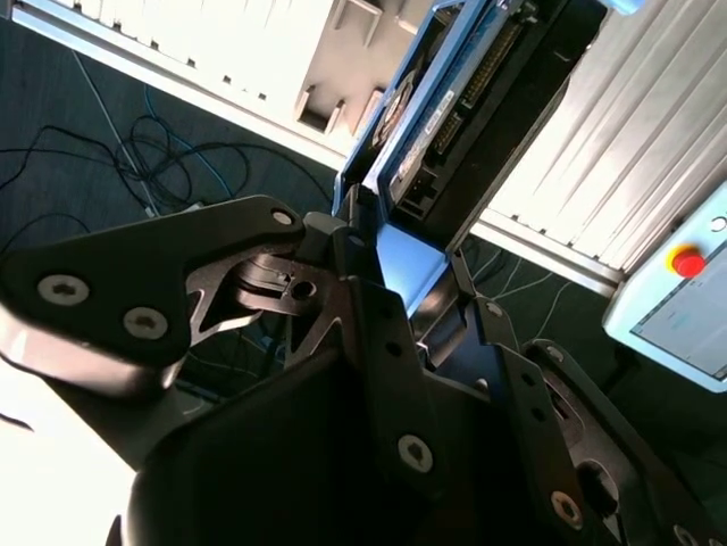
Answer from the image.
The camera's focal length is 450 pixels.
viewer distance to the spot at pixel column 82, row 360 (cm):
6
the spot at pixel column 58, row 374 distance from lens (cm):
7
the spot at pixel column 533, row 458 distance to camera (cm):
8
the spot at pixel column 356, row 99 depth from viewpoint (cm):
47
farther from camera (the spot at pixel column 232, row 97 vs the spot at pixel column 319, row 503):
spot at pixel column 232, row 97
camera-to-spot at pixel column 28, row 211 distance (cm):
145
measured distance the spot at pixel column 232, row 97 to the spot at pixel column 533, row 458 (cm):
49
